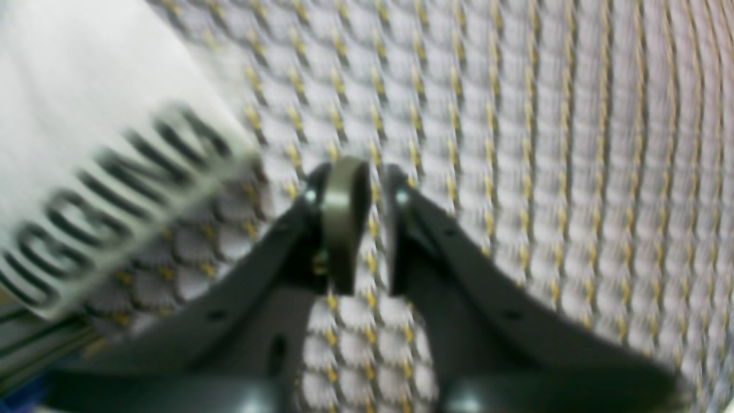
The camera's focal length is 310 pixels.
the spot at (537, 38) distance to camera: 224 mm
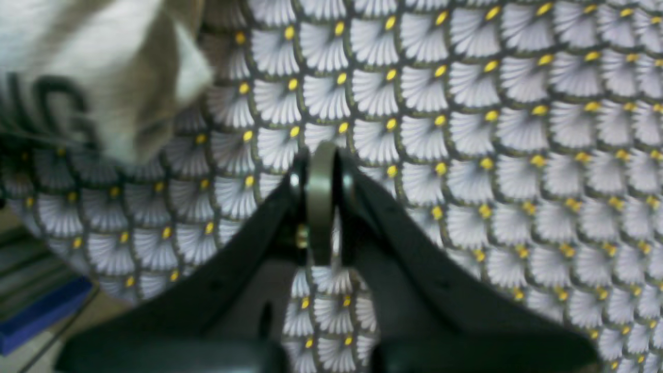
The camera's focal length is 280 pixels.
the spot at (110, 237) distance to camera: 168 mm
